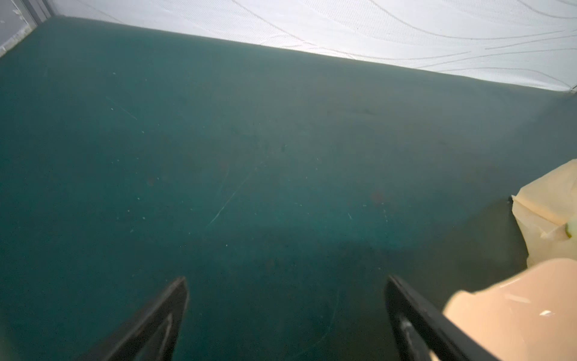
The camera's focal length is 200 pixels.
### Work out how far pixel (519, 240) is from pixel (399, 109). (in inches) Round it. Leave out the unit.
8

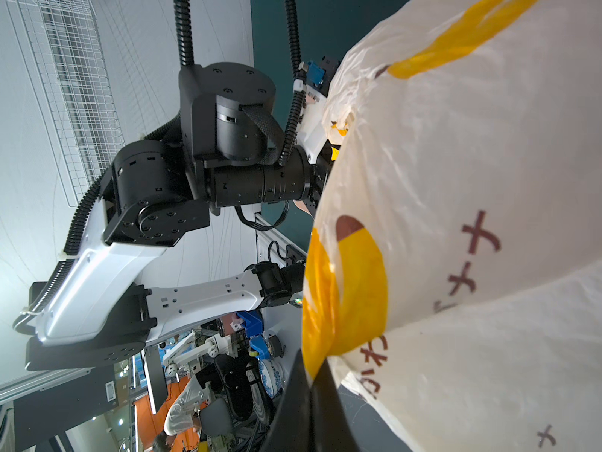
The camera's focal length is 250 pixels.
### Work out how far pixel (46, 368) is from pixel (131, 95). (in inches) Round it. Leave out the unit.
20

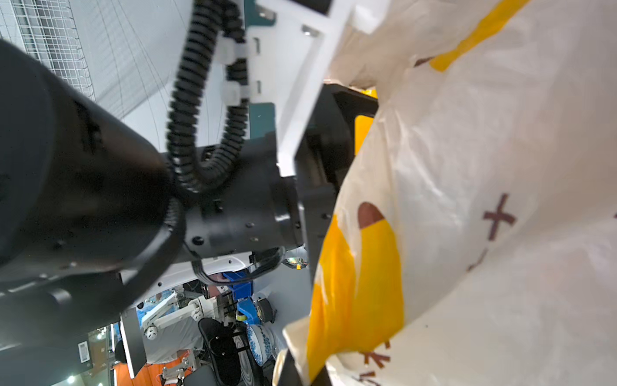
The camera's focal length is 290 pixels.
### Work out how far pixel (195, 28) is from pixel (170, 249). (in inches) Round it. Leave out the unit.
3

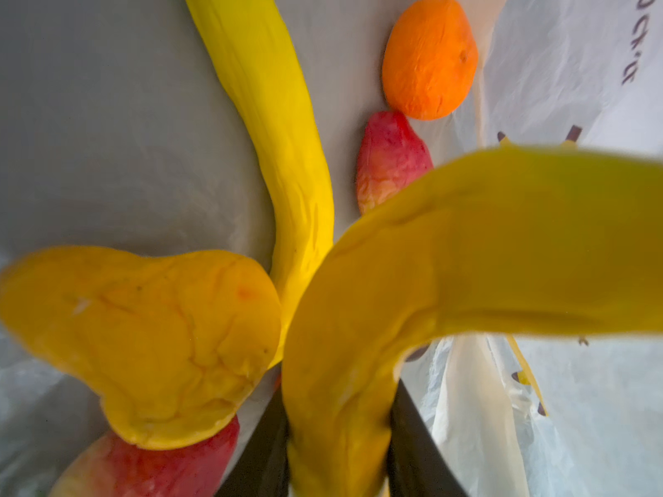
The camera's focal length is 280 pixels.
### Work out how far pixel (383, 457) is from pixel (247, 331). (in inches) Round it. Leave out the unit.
2

